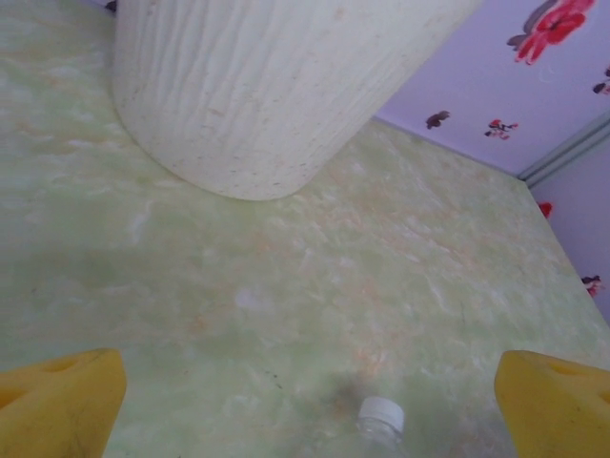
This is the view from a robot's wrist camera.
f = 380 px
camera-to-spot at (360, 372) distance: 30.8 cm
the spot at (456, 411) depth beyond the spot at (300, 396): 6.7 cm
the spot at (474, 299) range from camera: 44.6 cm
